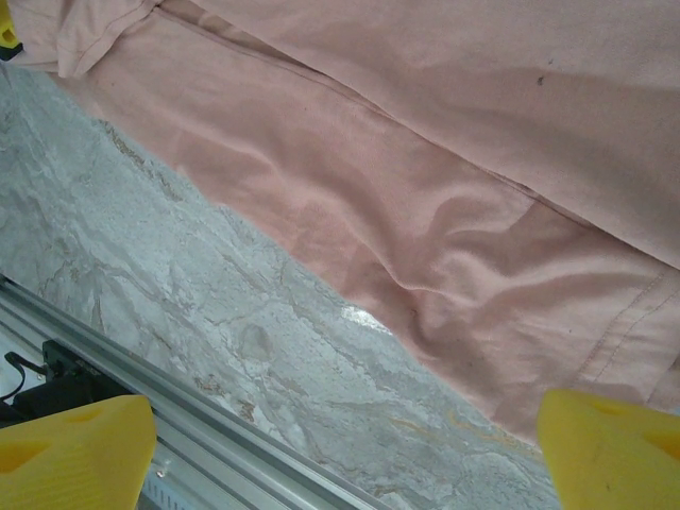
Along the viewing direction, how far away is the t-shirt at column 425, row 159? 20.3 centimeters
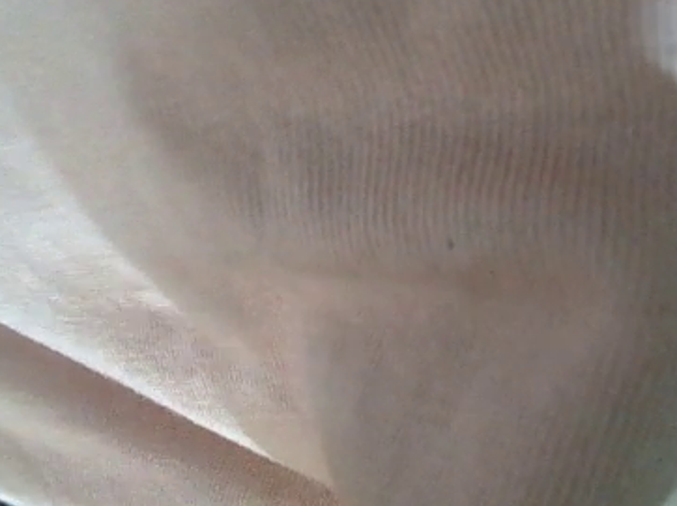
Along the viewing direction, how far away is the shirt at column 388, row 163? 8.0 centimeters
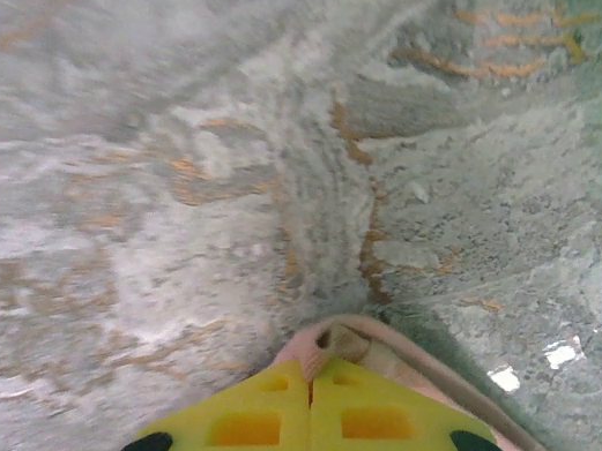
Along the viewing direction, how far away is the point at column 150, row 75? 9.3 centimeters
